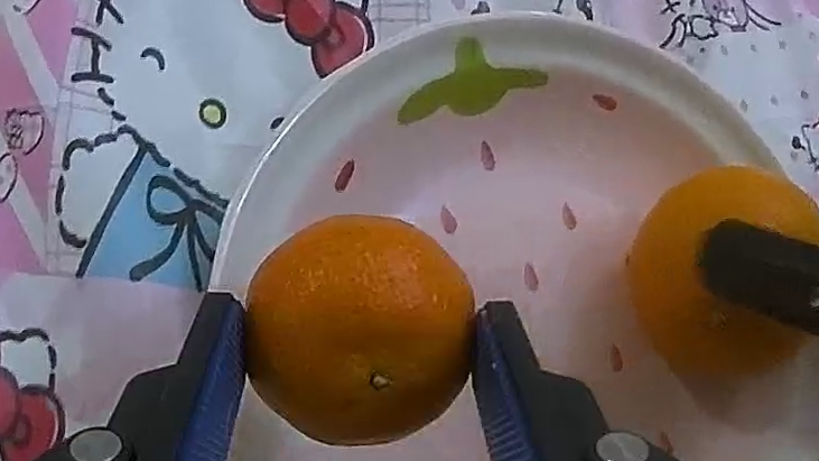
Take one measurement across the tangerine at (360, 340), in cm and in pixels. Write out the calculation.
Physical size ≈ 4.1 cm
Edge pixels: (360, 215), (360, 443)
Size in the image = 443 − 215 = 228 px
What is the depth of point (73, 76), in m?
0.19
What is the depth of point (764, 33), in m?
0.24
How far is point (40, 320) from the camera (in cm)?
16.5
